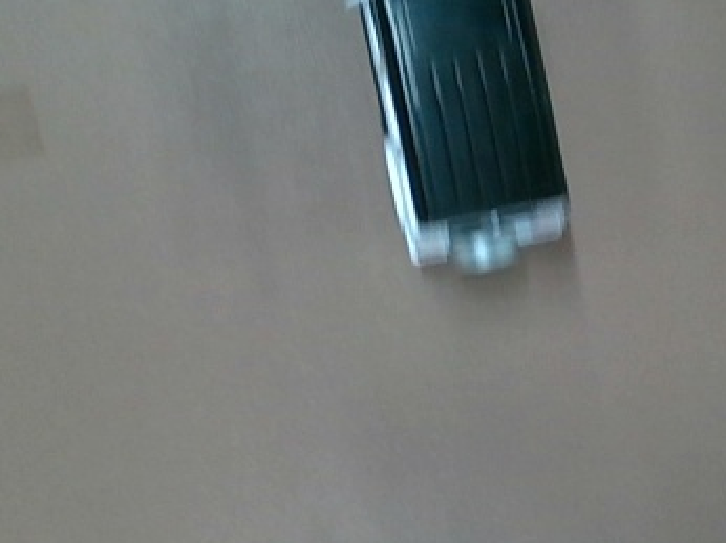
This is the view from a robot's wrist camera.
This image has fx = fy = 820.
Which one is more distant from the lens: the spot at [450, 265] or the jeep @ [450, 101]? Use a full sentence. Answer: Of the spot at [450, 265] and the jeep @ [450, 101], the more distant from the viewpoint is the spot at [450, 265].
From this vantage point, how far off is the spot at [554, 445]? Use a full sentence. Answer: From the lens, the spot at [554, 445] is about 0.272 m away.
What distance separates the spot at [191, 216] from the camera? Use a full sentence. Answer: Measured from the camera, the spot at [191, 216] is 0.277 m away.
